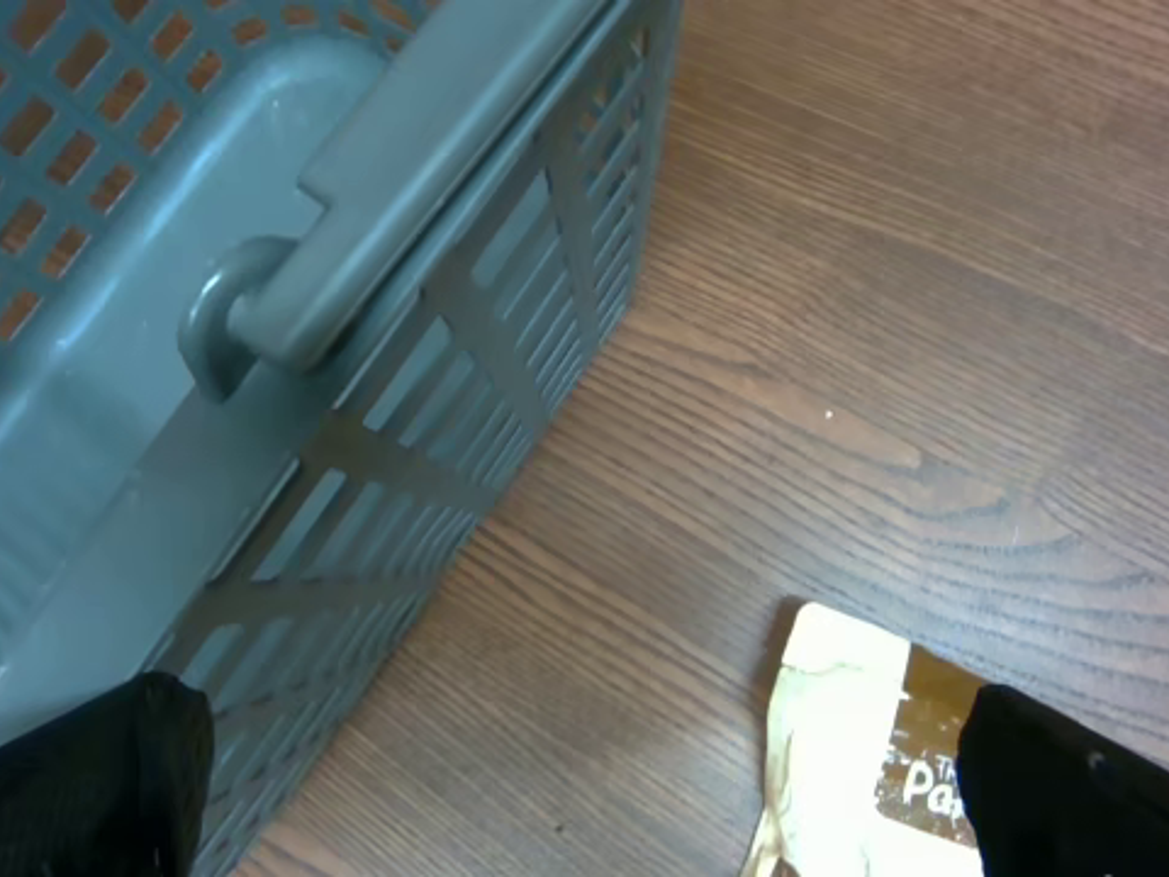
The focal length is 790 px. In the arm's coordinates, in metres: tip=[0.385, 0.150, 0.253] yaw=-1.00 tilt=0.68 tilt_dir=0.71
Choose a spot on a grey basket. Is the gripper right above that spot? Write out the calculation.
Grey basket: pixel (142, 361)
Where the gripper would land: (636, 645)
Offset right in the picture ≈ -0.237 m
Offset up in the picture ≈ 0.131 m
Picture right, in the arm's axes = (cos(yaw), sin(yaw)) = (cos(-1.00), sin(-1.00)) = (0.540, -0.841)
Picture up, in the arm's axes = (-sin(yaw), cos(yaw)) = (0.841, 0.540)
Move = offset right × picture right + offset up × picture up = -0.237 × (0.540, -0.841) + 0.131 × (0.841, 0.540) = (-0.018, 0.270) m
New position = tip + move = (0.385, 0.150) + (-0.018, 0.270) = (0.367, 0.420) m
Length of the move = √((-0.018)² + 0.270²) = 0.271 m
Lined up (within 0.02 m)? 0.271 ≥ 0.02, so no
